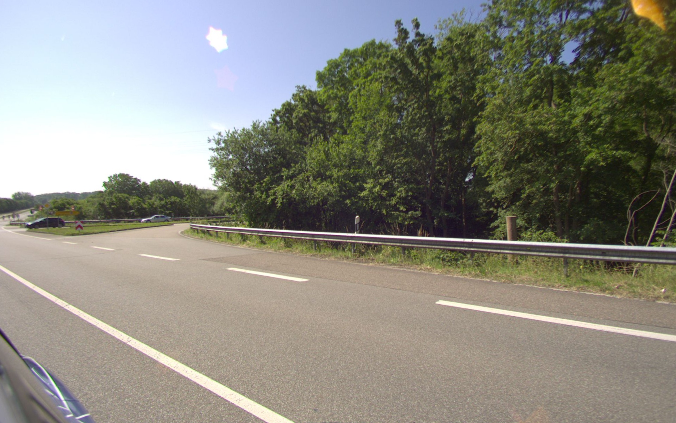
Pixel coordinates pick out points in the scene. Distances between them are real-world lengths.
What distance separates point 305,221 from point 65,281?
62.4ft

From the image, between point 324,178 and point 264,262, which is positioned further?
point 324,178

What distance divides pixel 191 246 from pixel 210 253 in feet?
13.6

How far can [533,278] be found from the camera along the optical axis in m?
7.09

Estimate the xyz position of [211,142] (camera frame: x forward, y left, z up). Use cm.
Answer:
(2934, 1015, 550)

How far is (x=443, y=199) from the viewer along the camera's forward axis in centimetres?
2486

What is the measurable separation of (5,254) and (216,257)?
10.1m

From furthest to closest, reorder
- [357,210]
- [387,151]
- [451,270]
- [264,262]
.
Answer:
[357,210] → [387,151] → [264,262] → [451,270]

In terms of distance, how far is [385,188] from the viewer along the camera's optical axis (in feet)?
92.1

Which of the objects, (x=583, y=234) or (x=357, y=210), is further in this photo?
(x=357, y=210)

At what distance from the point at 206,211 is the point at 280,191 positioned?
59.9 metres

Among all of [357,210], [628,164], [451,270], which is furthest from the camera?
[357,210]

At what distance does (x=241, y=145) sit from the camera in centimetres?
2769

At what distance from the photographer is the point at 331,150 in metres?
27.6

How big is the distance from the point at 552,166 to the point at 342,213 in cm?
1332

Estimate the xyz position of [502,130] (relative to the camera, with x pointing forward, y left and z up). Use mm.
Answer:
(15368, -7445, 3369)

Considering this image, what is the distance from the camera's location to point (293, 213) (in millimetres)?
27046

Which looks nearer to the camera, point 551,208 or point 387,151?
point 551,208

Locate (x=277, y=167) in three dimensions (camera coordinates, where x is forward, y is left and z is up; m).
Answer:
(28.69, 4.48, 3.37)

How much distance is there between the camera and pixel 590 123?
1394cm

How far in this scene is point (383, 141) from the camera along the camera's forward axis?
945 inches

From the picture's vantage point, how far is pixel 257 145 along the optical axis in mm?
29933

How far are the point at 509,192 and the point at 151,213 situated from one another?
71.0 meters
